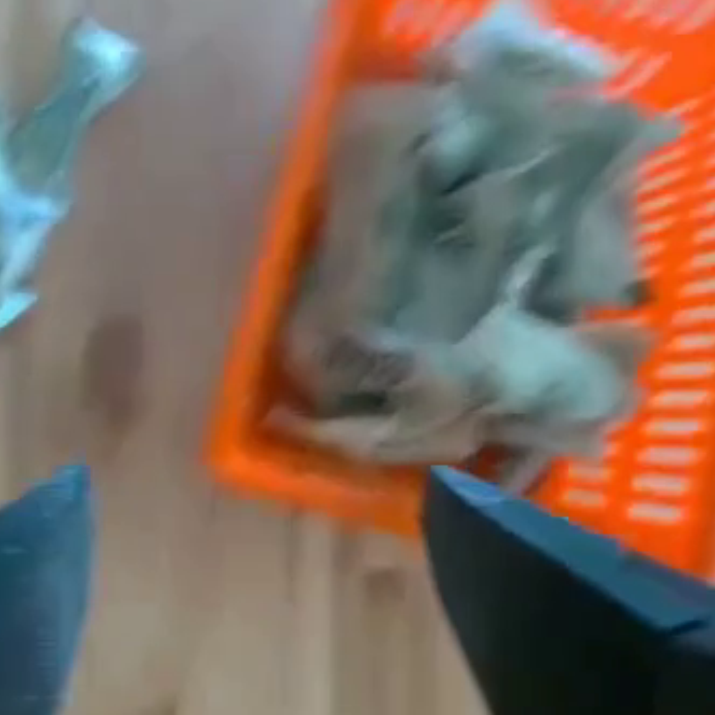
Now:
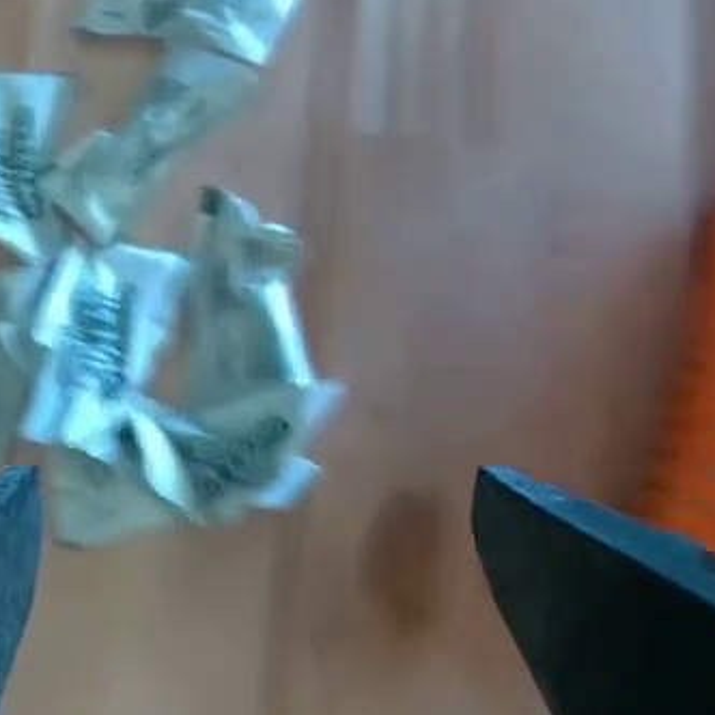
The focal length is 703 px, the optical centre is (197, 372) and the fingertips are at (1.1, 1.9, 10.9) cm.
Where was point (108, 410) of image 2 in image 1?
out of view
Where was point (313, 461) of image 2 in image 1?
[30, 291]
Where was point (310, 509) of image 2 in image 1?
[33, 332]
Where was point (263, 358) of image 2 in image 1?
out of view
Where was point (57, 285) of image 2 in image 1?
out of view
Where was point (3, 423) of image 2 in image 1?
out of view
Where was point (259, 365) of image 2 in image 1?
out of view
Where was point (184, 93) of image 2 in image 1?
out of view
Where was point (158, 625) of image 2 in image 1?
out of view
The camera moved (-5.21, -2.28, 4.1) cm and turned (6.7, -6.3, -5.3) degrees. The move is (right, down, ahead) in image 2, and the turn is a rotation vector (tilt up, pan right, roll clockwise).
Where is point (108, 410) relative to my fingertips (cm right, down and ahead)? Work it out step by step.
Same point in image 1: out of view, so can't triangulate
Depth by eye ≈ 16.6 cm
Right of the camera = (x − centre x) × depth / focal length = (108 − 197) × 16.6 / 703 = -2.1 cm
Down from the camera = (y − centre y) × depth / focal length = (410 − 372) × 16.6 / 703 = 0.9 cm
From the fingertips = (right, down, depth) − fingertips = (-2.1, 0.9, 16.6) − (1.1, 1.9, 10.9) = (-3.2, -1.0, 5.7) cm
Would the fingertips close on that exact spot? no
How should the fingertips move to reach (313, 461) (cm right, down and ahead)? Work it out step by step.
Same point in image 1: (30, 291)
Lens distortion: small
Without the rotation = (30, 291) rotated by (-6.7, 6.3, 5.3) degrees = (115, 363)
Parallax in x = 115 − 313 = -198 px
Pixels from centre = 115 − 197 = -82 px
Depth = (focal length × move right − pixels from centre × move ahead) / parallax = (703 × (-5.21) − (-82) × 4.1) / (-198) = (-3662.63 − (-336.2)) / (-198) = -3326.43 / (-198) = 16.8 cm
Right of the camera = (x − centre x) × depth / focal length = (313 − 197) × 16.8 / 703 = 2.8 cm
Down from the camera = (y − centre y) × depth / focal length = (461 − 372) × 16.8 / 703 = 2.1 cm
From the fingertips = (right, down, depth) − fingertips = (2.8, 2.1, 16.8) − (1.1, 1.9, 10.9) = (1.7, 0.2, 5.9) cm
Would the fingertips close on that exact spot? no
